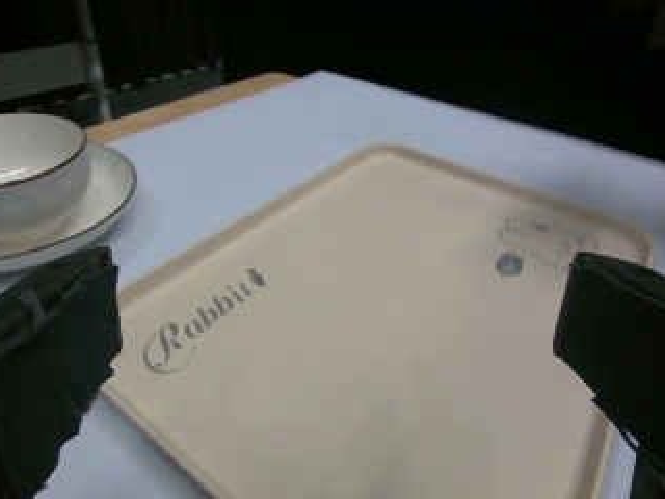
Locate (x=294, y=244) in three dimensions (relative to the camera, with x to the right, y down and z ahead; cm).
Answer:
(-3.0, -0.4, 34.8)

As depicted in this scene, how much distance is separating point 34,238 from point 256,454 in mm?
216

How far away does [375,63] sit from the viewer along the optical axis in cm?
142.0

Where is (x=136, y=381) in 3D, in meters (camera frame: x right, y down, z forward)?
(-0.105, 0.071, 0.234)

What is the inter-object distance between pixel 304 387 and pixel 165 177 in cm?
26.4

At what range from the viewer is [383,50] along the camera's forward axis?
1380mm

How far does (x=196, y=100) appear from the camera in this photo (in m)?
0.64

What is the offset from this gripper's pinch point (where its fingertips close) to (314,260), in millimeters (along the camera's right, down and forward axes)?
(-14, 1, 221)

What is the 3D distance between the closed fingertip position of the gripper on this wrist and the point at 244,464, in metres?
0.14

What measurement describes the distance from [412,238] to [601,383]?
0.29 metres

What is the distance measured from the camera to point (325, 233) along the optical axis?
14.35 inches

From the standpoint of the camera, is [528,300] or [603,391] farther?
[528,300]

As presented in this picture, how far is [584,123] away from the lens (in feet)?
3.43

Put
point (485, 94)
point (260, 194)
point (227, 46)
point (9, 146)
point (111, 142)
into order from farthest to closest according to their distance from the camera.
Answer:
point (227, 46), point (485, 94), point (111, 142), point (260, 194), point (9, 146)

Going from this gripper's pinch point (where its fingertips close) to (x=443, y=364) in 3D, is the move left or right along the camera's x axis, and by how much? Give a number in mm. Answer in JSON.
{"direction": "right", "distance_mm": 65}

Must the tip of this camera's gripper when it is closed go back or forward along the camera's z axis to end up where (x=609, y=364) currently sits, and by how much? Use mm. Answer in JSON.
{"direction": "back", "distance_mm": 30}

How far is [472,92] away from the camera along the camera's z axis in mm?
1224

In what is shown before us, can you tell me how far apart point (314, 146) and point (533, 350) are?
1.024 ft

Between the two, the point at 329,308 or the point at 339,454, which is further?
the point at 329,308

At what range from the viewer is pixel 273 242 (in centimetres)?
34.6

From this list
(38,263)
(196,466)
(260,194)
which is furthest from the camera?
(260,194)

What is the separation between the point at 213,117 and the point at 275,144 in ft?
0.34

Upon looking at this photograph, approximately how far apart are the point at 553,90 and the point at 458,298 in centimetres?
94.4

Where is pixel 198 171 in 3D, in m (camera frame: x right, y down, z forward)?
(-0.131, -0.076, 0.430)

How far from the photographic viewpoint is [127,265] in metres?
0.31

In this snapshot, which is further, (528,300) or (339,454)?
(528,300)

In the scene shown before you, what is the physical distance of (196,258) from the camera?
0.32m
